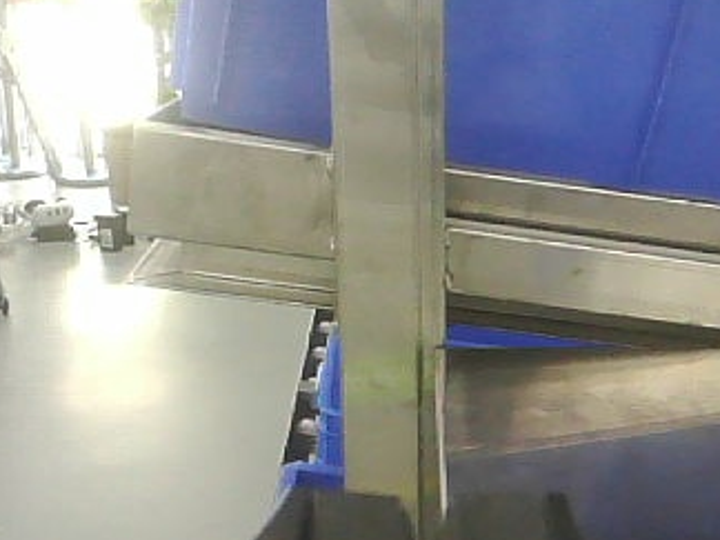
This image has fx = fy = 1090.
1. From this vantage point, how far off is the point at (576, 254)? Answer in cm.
In this image, the depth of the point at (576, 254) is roughly 61.5 centimetres.
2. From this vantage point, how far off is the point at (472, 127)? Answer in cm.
In this image, the depth of the point at (472, 127) is roughly 70.9 centimetres.
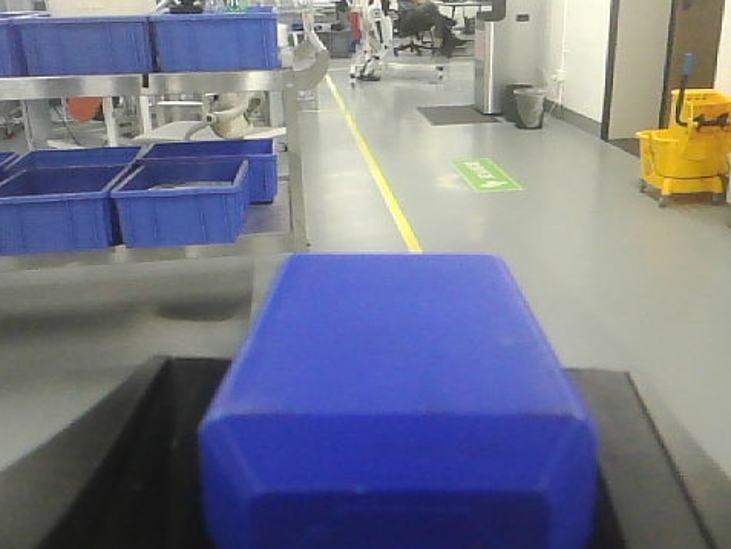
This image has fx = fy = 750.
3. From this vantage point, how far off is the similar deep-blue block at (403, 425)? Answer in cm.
In this image, the depth of the similar deep-blue block at (403, 425) is roughly 8.0 centimetres.
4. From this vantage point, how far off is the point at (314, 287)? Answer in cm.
In this image, the depth of the point at (314, 287) is roughly 11.7 centimetres.
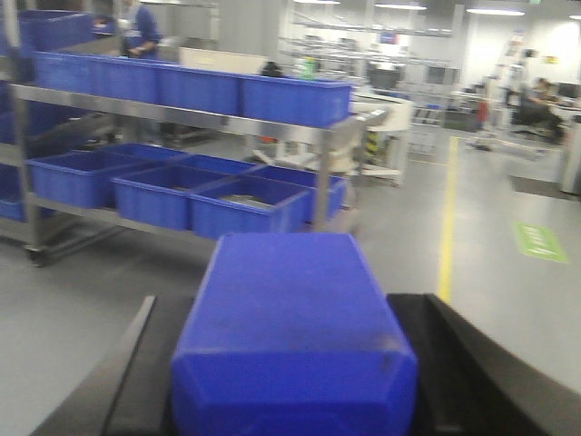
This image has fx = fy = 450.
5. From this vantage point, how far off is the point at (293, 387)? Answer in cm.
In this image, the depth of the point at (293, 387) is roughly 7.5 centimetres.
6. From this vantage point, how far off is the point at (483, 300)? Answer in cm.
In this image, the depth of the point at (483, 300) is roughly 240.7 centimetres.
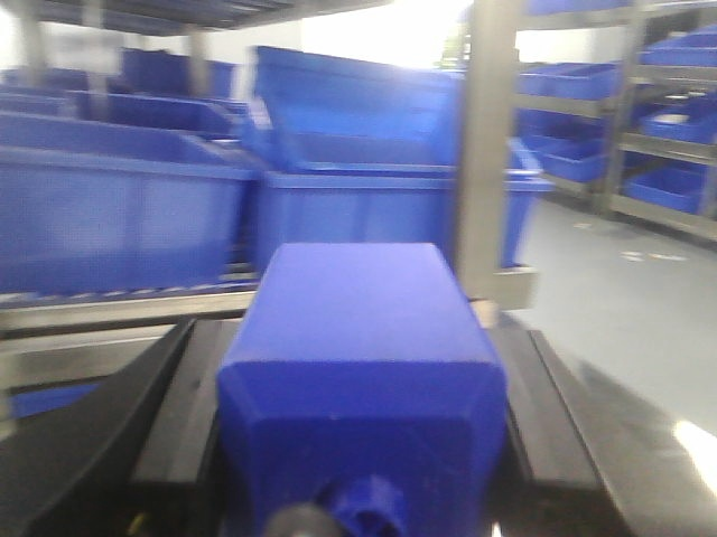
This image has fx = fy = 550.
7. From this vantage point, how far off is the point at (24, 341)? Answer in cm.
In this image, the depth of the point at (24, 341) is roughly 55.8 centimetres.
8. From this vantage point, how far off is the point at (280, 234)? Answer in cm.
In this image, the depth of the point at (280, 234) is roughly 74.5 centimetres.
